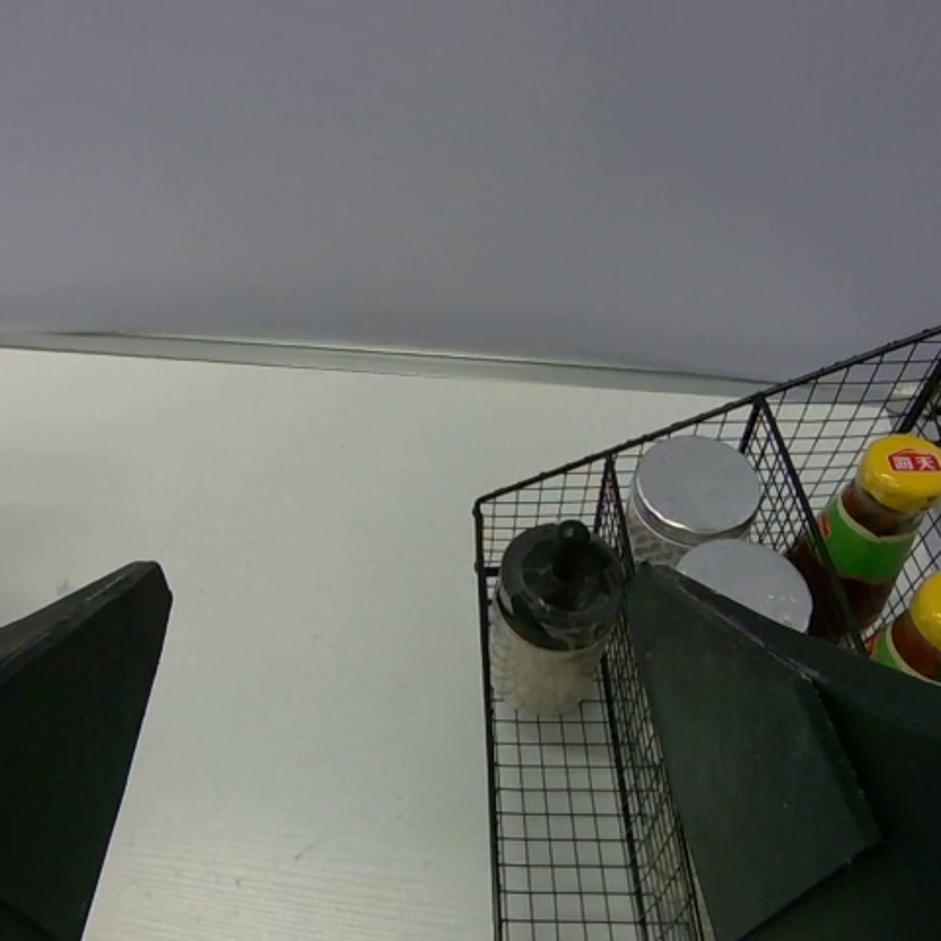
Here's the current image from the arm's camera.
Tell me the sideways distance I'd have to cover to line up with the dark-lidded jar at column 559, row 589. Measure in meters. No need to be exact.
right 0.08 m
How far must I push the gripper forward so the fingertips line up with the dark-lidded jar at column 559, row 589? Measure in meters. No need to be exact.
around 0.12 m
